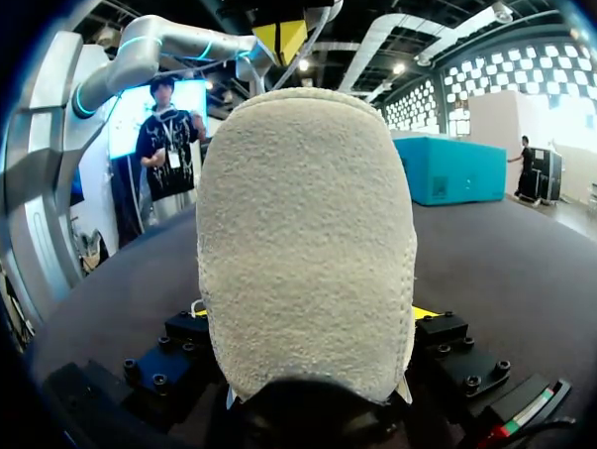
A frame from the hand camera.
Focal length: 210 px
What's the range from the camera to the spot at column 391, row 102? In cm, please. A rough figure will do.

Somewhere near 601 cm.

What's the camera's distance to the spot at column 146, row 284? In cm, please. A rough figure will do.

About 20 cm from the camera.

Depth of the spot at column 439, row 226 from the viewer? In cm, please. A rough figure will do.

Roughly 27 cm from the viewpoint.

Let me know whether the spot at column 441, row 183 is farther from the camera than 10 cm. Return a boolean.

true

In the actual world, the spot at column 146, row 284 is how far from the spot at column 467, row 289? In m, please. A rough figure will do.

About 0.34 m.

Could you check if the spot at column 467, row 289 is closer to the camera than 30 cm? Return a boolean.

true

